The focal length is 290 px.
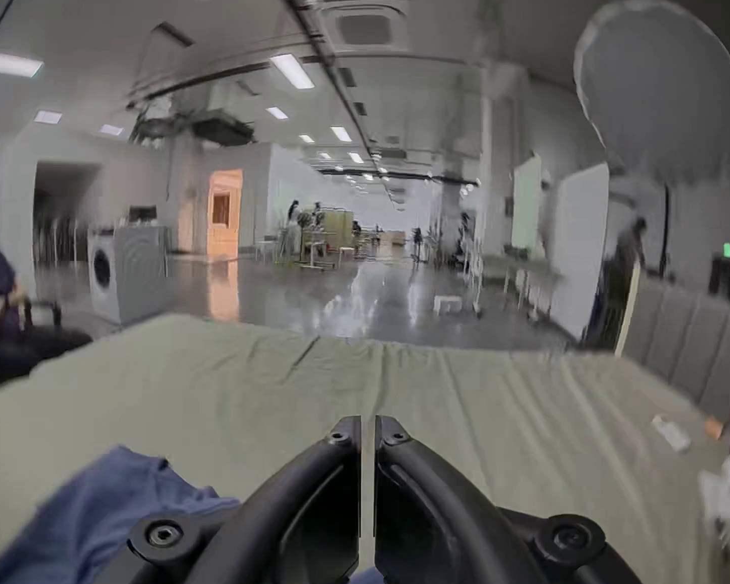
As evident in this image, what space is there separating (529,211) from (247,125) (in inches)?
261.13

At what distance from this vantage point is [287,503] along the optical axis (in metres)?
0.056

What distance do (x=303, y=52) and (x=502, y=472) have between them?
212.85 inches

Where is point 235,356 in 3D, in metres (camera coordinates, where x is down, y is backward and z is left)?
(0.187, -0.770, 0.380)

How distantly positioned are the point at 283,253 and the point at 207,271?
2.004 meters

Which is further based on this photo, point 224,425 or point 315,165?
point 315,165

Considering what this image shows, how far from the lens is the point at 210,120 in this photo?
5.145 m

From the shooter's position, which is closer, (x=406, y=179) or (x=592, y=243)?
(x=592, y=243)

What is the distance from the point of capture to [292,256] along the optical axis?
6470mm

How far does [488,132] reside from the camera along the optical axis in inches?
197.60

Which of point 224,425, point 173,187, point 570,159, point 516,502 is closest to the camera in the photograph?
point 516,502

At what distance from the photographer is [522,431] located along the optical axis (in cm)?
51.3

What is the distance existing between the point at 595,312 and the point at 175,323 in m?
3.225

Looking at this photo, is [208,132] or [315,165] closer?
[208,132]

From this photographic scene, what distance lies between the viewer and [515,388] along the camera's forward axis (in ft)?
2.296

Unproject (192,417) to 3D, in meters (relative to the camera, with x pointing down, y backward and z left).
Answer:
(0.253, -0.476, 0.348)

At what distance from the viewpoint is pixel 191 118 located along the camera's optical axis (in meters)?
5.082

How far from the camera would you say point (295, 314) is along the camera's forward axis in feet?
9.712

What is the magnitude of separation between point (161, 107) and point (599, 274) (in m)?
8.635

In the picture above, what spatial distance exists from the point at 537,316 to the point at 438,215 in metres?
4.440

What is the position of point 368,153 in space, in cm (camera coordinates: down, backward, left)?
(-374.8, -717.9, -9.8)

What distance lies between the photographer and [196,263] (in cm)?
546.2

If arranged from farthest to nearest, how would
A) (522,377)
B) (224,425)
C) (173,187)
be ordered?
1. (173,187)
2. (522,377)
3. (224,425)
